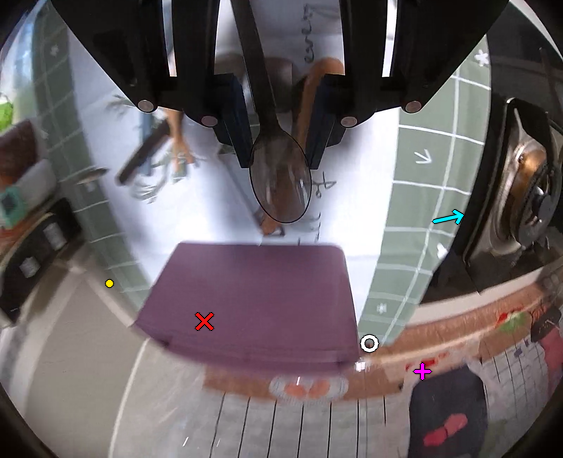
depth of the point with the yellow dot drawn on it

25.2 centimeters

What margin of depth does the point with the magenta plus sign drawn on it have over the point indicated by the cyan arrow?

7.7 centimeters

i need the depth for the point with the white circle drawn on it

28.5 centimeters

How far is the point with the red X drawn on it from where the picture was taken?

14.5 centimeters

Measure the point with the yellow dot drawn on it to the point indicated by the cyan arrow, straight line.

46.5 centimeters

